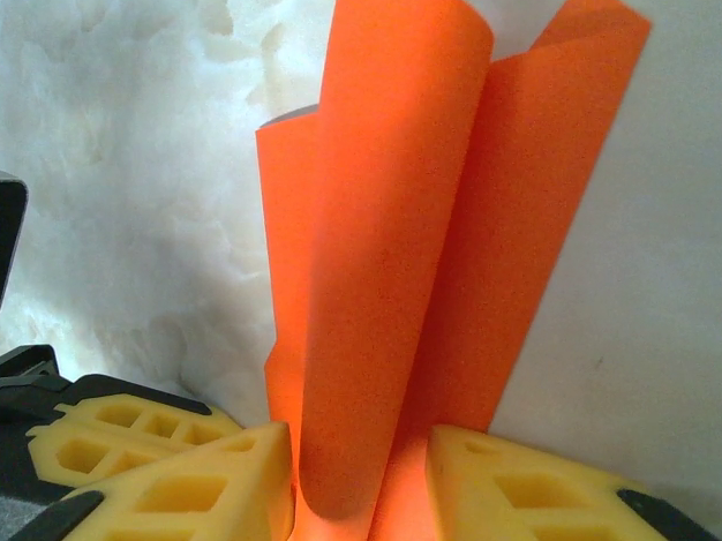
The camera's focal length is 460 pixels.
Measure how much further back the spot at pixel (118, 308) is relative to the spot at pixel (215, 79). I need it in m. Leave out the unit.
0.060
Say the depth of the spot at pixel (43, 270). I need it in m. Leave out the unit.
0.229
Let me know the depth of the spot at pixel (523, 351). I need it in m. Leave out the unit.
0.078
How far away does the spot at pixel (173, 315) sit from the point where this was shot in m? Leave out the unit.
0.152
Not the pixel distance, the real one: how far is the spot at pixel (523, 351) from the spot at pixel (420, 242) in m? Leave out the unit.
0.027
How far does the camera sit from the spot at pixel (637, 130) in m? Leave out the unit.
0.063
